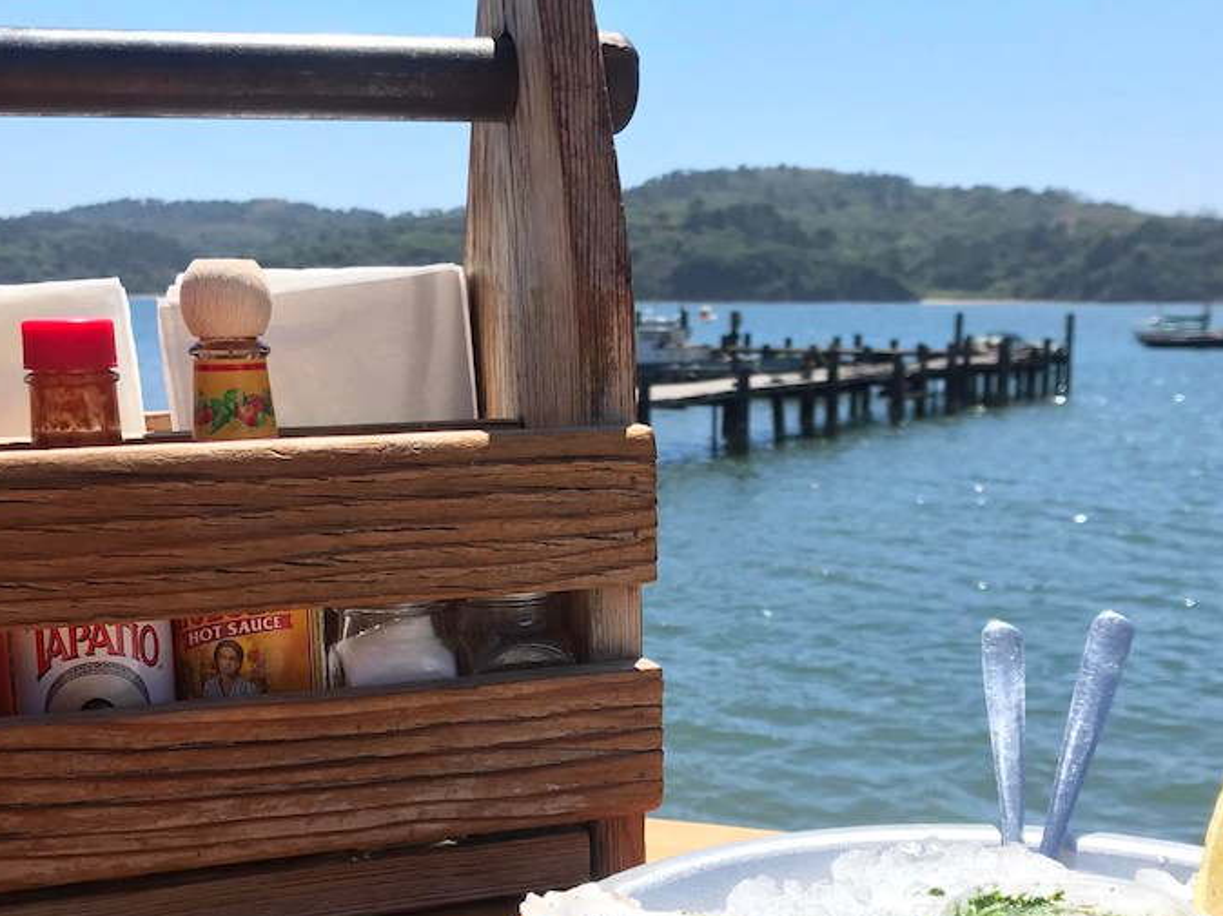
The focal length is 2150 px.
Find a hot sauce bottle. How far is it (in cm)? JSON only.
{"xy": [236, 414], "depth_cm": 69.0}
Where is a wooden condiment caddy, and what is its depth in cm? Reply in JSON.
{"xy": [107, 519], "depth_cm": 64.6}
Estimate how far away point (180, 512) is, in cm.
65.2
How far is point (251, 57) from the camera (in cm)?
69.1
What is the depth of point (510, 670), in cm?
71.2
